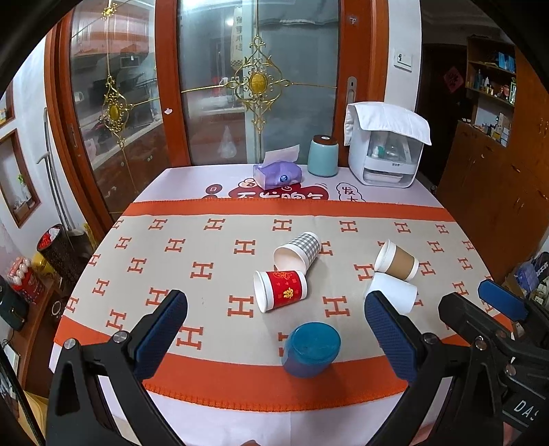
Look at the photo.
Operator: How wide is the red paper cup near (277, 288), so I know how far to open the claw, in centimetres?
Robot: I'd say 6 centimetres.
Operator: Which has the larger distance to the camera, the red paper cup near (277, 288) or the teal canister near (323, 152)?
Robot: The teal canister is deeper.
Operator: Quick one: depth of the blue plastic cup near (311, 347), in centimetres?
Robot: I'd estimate 22 centimetres.
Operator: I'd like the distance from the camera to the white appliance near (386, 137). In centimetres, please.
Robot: Its depth is about 60 centimetres.
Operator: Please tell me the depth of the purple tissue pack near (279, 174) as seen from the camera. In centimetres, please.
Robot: It's roughly 66 centimetres from the lens.
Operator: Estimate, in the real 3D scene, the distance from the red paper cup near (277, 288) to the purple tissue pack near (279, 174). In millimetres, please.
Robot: 428 millimetres or so.
